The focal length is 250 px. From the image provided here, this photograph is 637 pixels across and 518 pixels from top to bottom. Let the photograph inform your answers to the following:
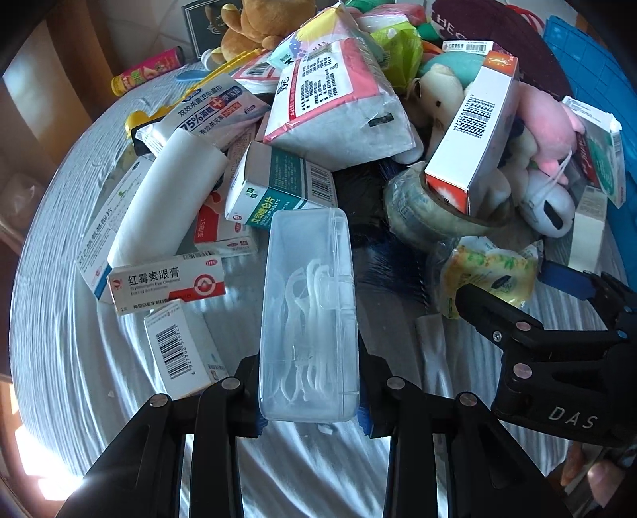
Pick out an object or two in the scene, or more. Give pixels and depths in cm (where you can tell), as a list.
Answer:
- pink tissue pack (339, 100): 10.4 cm
- wipes pack (207, 108): 15.6 cm
- clear plastic floss-pick box (309, 315)

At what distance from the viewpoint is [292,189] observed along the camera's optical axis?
0.126 metres

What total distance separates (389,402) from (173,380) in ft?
0.338

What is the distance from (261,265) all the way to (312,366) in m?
0.097

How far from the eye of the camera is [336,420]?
68 mm

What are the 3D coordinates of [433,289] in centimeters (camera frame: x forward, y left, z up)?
(12.6, -6.7, -1.0)

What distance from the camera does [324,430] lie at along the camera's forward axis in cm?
11.7

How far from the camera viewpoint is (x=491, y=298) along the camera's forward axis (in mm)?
98

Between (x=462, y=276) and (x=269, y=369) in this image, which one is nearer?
(x=269, y=369)

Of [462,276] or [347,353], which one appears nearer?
[347,353]

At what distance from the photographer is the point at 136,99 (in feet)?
1.083

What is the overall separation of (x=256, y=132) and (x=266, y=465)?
0.246m

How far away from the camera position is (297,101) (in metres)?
0.119

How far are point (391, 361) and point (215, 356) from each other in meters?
0.101

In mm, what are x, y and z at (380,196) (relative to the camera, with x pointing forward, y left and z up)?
(146, -42, 48)

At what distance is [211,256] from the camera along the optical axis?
0.438 ft

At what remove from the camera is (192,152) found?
12.0 centimetres
